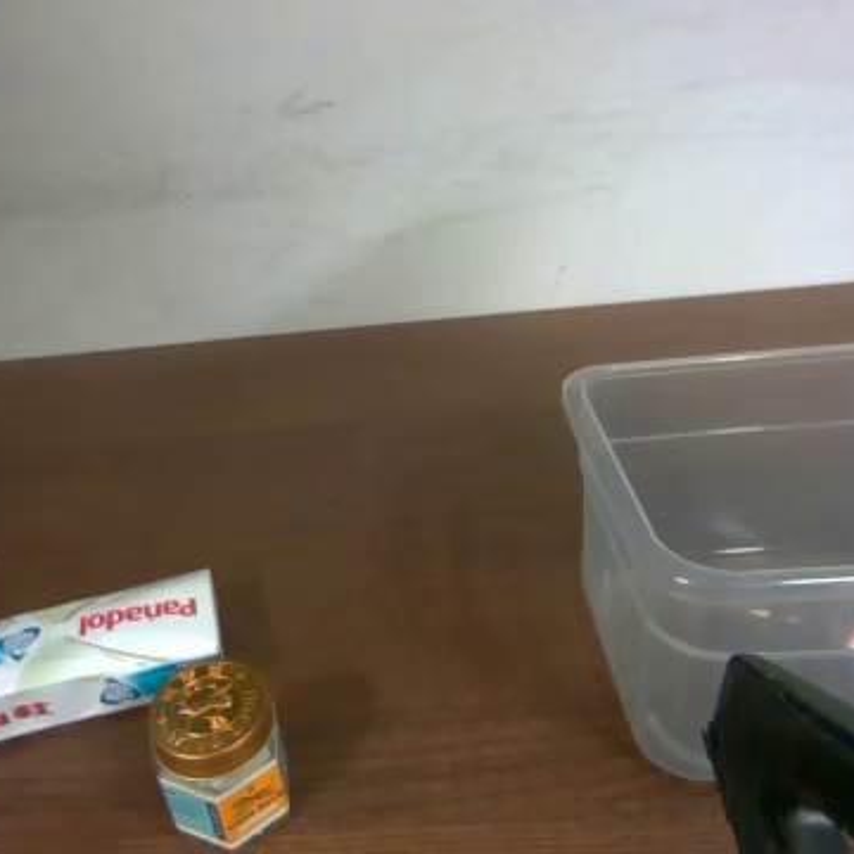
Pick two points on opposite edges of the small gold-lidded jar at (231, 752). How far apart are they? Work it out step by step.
Real size ≈ 4.0 cm
Edge pixels: (156, 770), (281, 741)
Size in the image = sqrt((281 - 156)^2 + (770 - 741)^2) = 128 px
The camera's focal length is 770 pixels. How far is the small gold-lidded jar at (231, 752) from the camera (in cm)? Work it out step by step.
Distance from the camera = focal length * real size / size in the image = 770 * 4.0 / 128 = 24.1 cm
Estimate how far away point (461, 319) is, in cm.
62.1
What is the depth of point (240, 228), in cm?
59.3
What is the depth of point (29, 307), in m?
0.625
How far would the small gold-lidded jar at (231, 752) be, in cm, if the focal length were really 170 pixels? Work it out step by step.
Distance from the camera = focal length * real size / size in the image = 170 * 4.0 / 128 = 5.3 cm
